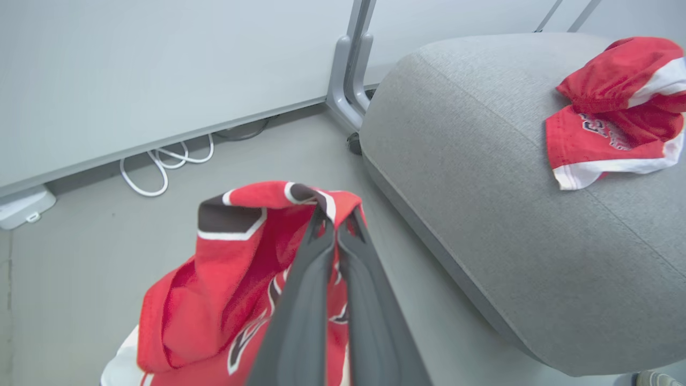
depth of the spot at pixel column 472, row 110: 0.362 m.
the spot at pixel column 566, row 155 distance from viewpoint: 0.289 m.
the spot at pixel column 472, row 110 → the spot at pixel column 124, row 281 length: 0.620 m.
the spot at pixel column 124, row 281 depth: 0.431 m.
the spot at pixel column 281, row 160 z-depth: 0.663 m.
